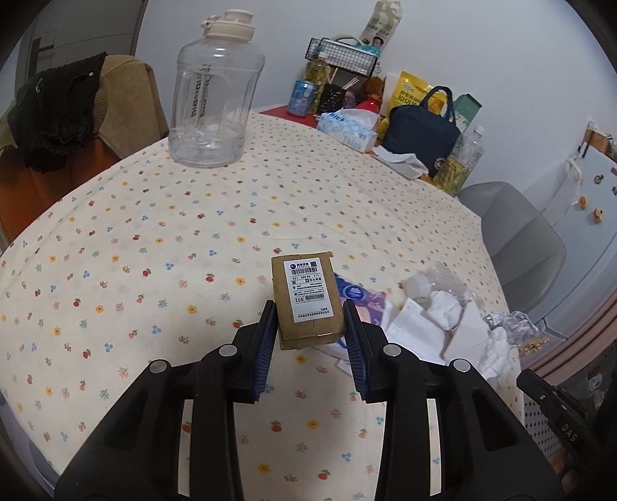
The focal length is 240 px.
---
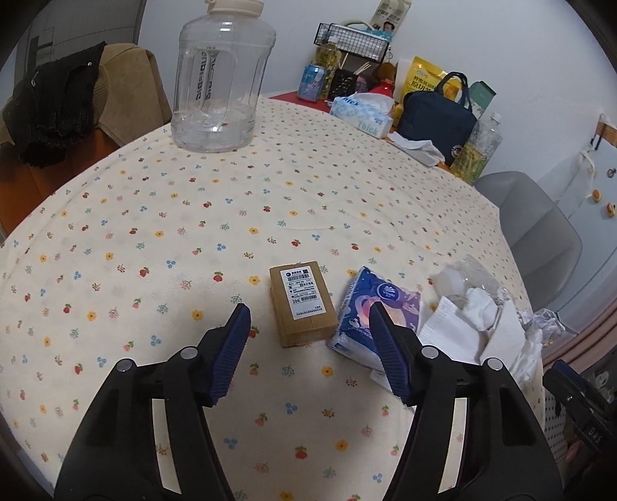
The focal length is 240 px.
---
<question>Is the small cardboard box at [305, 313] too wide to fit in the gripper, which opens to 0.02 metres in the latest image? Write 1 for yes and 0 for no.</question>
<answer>1</answer>
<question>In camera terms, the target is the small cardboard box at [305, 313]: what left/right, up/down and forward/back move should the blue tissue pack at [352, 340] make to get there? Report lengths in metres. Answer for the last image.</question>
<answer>Left: 0.028 metres; up: 0.019 metres; back: 0.006 metres.</answer>
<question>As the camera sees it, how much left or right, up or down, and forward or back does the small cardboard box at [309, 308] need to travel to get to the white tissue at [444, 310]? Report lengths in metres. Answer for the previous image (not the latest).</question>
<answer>Right: 0.126 metres; down: 0.029 metres; forward: 0.077 metres.</answer>
